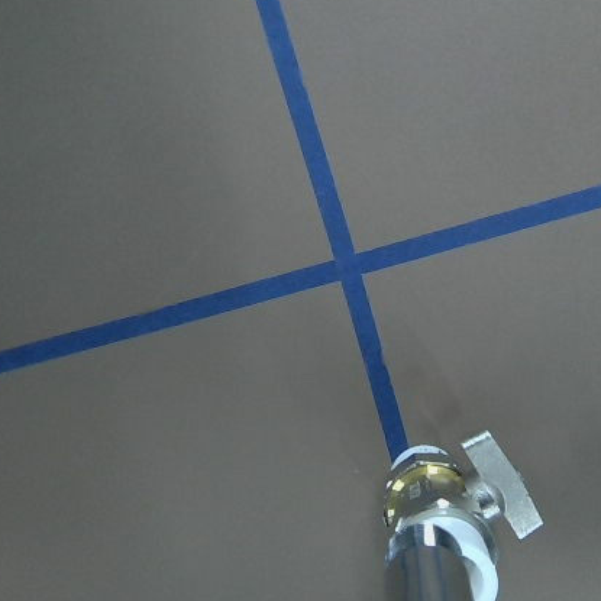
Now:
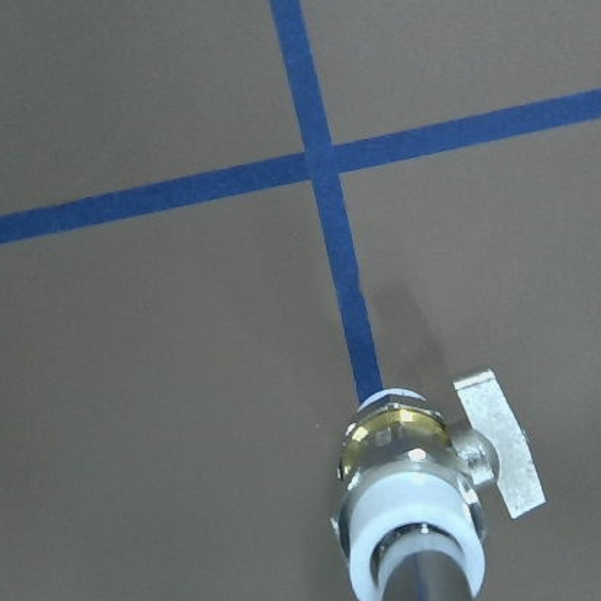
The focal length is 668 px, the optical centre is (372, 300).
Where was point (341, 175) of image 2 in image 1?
[363, 276]
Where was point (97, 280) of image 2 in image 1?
[178, 369]
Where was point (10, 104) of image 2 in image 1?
[106, 239]
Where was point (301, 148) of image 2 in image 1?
[332, 257]
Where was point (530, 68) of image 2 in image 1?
[504, 186]
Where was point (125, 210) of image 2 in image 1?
[197, 314]
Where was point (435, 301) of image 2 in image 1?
[443, 368]
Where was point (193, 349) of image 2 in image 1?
[255, 418]
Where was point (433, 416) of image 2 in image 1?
[450, 467]
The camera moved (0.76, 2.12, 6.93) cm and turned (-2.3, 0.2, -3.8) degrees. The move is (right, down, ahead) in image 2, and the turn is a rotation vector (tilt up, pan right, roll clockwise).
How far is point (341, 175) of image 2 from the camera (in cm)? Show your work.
Match in image 1: (363, 276)
Lens distortion: small
Without the rotation = (363, 276) rotated by (2.3, -0.2, 3.8) degrees = (363, 248)
Shift in y = 248 − 175 = 73 px
Pixels from centre = 248 − 300 = -52 px
Depth = (focal length × move down − pixels from centre × move ahead) ÷ shift = (668 × 2.12 − (-52) × 6.93) ÷ 73 = (1416.16 − (-360.36)) ÷ 73 = 1776.52 ÷ 73 = 24.3 cm
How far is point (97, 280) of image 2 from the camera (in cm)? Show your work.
Match in image 1: (178, 369)
Lens distortion: small
Without the rotation = (178, 369) rotated by (2.3, -0.2, 3.8) degrees = (173, 329)
Shift in x = 173 − 97 = 76 px
Pixels from centre = 173 − 372 = -199 px
Depth = (focal length × move right − pixels from centre × move ahead) ÷ shift = (668 × 0.76 − (-199) × 6.93) ÷ 76 = (507.68 − (-1379.07)) ÷ 76 = 1886.75 ÷ 76 = 24.8 cm
